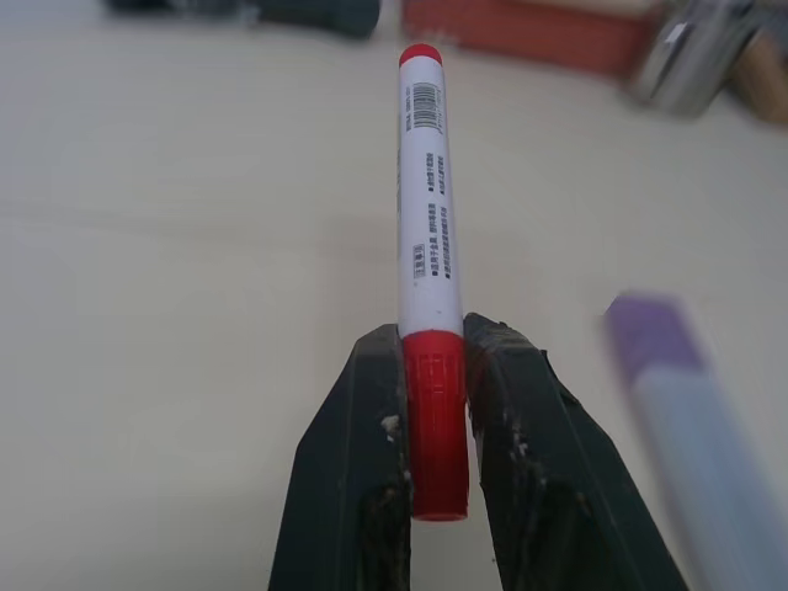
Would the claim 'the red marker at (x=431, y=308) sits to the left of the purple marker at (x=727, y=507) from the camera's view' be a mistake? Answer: no
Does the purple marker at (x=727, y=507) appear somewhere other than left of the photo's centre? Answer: yes
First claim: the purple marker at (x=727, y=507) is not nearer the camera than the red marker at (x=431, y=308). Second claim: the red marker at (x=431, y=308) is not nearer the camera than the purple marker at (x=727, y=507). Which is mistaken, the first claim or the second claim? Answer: the second claim
